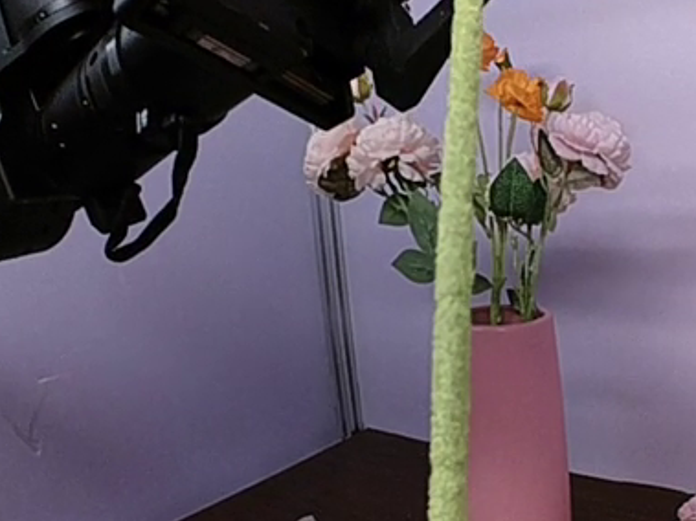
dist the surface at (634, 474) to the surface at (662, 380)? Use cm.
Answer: 13.3 cm or so.
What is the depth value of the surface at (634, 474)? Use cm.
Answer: It's about 69.0 cm away.
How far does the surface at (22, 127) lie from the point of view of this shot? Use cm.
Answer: About 24.4 cm from the camera.
